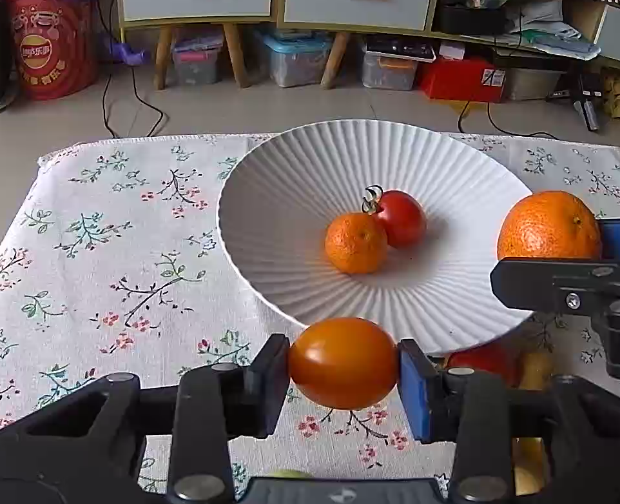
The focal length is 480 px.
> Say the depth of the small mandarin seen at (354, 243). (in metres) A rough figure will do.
0.28m
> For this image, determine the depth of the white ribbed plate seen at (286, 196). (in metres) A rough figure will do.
0.32m
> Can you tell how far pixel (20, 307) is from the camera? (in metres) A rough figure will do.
0.27m
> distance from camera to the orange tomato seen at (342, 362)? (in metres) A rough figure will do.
0.14m
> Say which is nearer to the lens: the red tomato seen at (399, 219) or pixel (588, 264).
Pixel (588, 264)
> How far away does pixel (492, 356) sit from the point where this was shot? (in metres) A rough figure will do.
0.23m
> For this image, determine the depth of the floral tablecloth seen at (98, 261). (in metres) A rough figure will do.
0.30m
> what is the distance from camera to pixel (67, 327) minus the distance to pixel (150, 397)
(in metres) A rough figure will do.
0.16m
